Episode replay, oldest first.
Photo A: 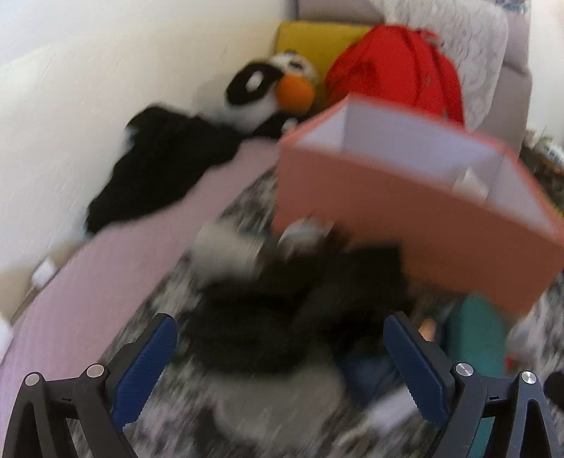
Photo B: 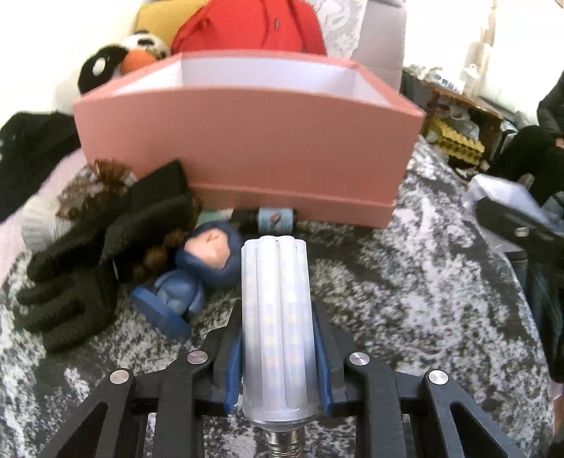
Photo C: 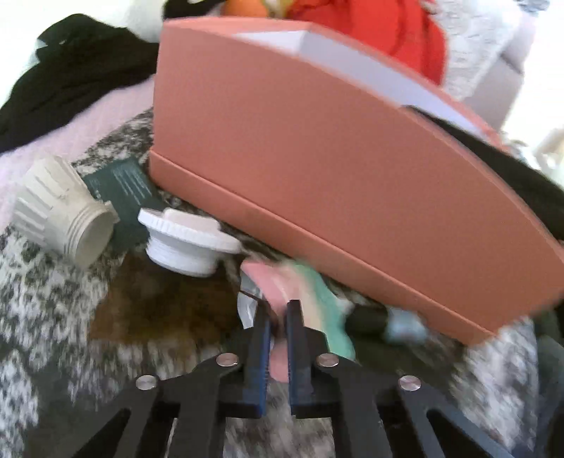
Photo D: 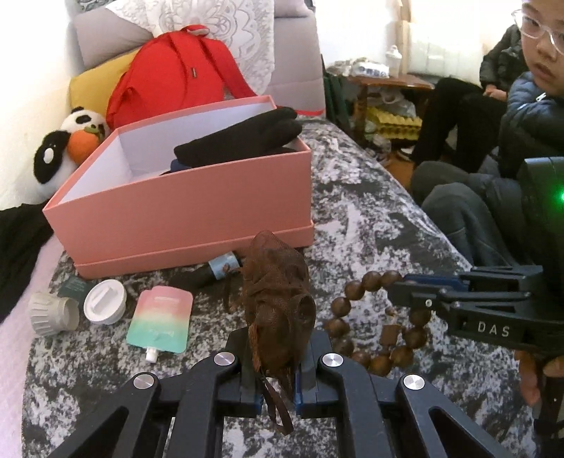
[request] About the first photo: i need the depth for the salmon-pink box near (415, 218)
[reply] approximately 7.2 inches
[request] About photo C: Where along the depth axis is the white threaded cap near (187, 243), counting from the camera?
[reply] approximately 3.9 inches
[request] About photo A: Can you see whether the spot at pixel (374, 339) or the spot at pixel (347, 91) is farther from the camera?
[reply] the spot at pixel (347, 91)
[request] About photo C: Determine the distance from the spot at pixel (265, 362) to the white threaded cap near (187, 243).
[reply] approximately 2.5 inches
